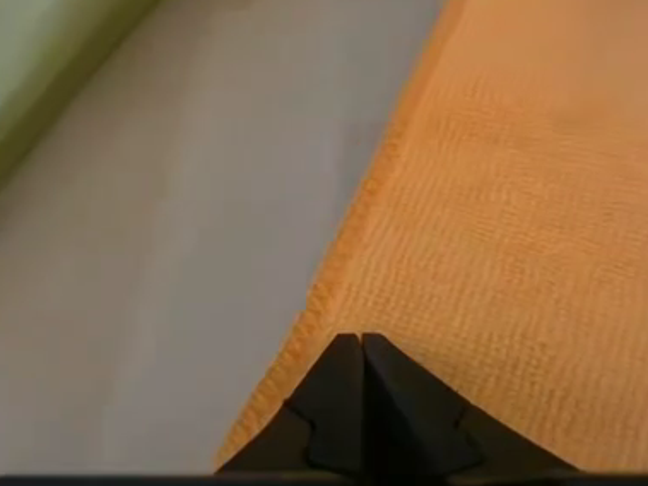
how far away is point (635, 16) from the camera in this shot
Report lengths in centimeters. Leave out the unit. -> 12.7
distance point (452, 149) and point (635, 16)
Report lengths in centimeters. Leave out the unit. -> 5.4
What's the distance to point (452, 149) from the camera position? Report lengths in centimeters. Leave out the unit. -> 11.7
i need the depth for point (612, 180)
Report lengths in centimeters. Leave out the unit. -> 10.8
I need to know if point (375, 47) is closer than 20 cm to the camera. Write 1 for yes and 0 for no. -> 1
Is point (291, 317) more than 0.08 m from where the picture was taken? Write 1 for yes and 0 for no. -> 1
